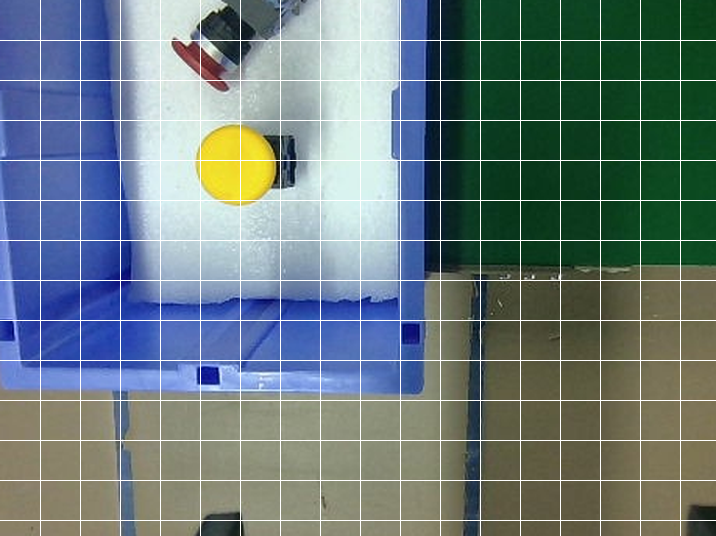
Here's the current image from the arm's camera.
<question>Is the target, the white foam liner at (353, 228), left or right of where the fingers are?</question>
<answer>left</answer>
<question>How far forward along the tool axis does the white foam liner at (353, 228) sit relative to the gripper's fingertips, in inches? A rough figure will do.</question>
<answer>11in</answer>
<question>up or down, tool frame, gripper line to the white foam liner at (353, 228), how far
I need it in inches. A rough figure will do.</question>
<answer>2in up</answer>
